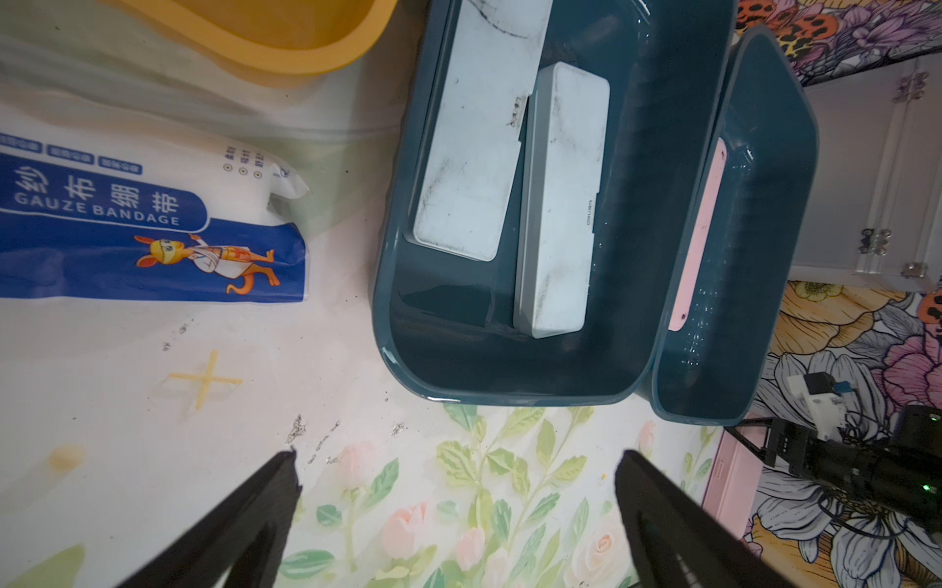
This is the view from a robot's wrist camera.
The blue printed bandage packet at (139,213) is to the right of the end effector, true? no
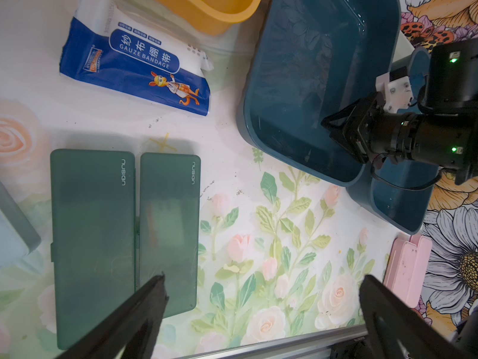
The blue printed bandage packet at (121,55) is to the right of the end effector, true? no
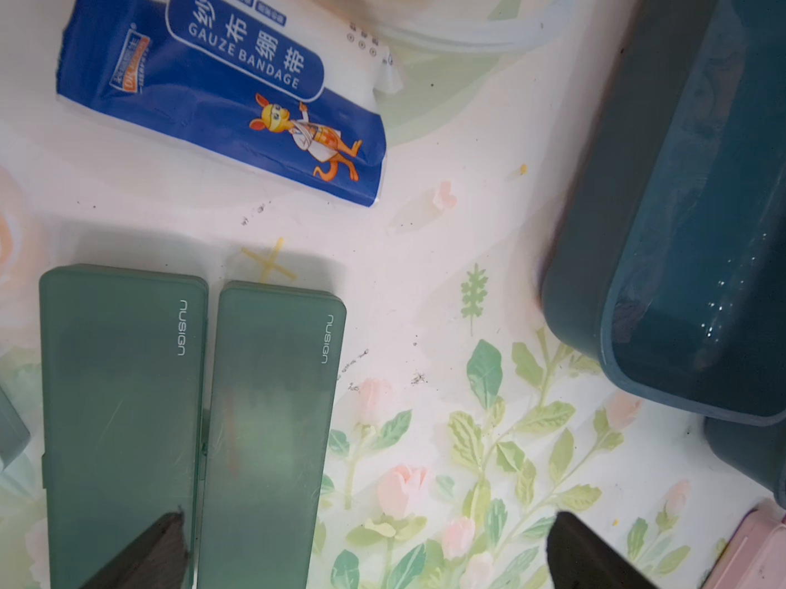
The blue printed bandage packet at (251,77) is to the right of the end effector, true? no
